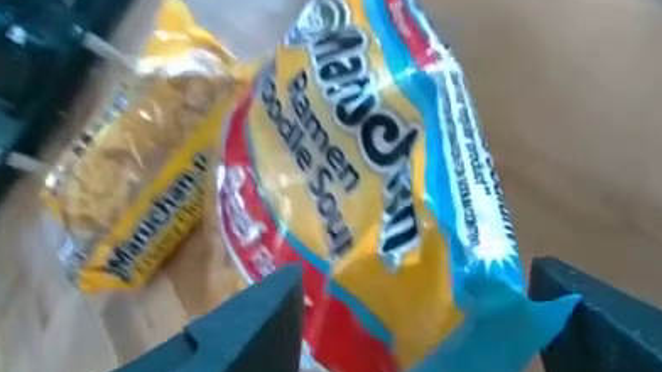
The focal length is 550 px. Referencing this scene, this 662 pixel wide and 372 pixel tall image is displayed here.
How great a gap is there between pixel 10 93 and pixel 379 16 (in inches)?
14.60

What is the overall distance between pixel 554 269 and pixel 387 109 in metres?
0.053

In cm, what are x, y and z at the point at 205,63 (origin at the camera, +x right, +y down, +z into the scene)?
(-5.7, -5.6, 25.6)

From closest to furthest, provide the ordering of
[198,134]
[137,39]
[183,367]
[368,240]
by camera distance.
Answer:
[183,367], [368,240], [198,134], [137,39]

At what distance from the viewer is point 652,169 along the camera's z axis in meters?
0.137

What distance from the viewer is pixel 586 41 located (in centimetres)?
16.5

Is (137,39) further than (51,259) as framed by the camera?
Yes

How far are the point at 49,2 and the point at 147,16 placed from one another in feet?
0.266

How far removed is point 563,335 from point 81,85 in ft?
1.423

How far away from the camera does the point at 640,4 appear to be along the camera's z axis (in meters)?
0.157

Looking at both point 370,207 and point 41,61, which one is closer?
point 370,207

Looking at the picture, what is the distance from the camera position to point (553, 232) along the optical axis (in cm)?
14.8

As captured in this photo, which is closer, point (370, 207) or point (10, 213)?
point (370, 207)

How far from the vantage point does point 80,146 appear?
0.275m

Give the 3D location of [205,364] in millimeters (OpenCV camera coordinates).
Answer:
(-15, 21, 65)

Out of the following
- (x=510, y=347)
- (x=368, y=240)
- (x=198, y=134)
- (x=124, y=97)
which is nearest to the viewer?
(x=510, y=347)

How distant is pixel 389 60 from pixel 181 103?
0.144 meters

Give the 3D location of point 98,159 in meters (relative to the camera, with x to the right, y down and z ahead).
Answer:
(-0.106, -0.012, 0.258)

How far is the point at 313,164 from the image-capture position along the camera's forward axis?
0.141 metres

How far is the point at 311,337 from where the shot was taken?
125 mm

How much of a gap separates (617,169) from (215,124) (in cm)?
16.4

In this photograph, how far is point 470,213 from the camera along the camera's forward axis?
0.328 ft

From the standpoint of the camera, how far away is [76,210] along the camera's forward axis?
0.841 ft
